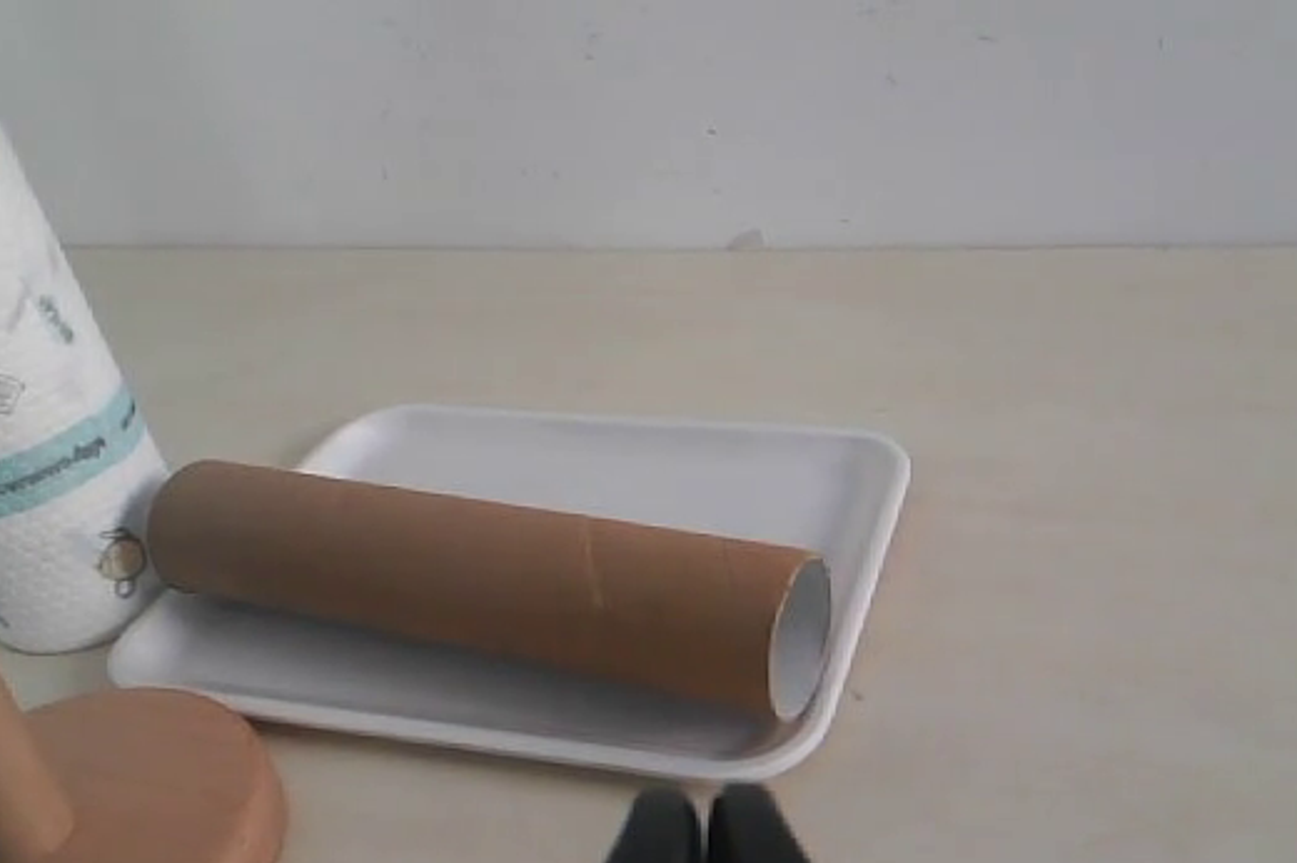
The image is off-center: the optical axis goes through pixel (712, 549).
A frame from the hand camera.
xyz of the brown cardboard tube relative to the camera, in centimeters, axes x right, y down, z forward.
Answer: (-0.3, 2.0, 35.6)
in camera coordinates (x right, y down, z forward), what is the position of the paper towel roll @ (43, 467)? use centimeters.
Answer: (-23.6, -2.8, 43.9)
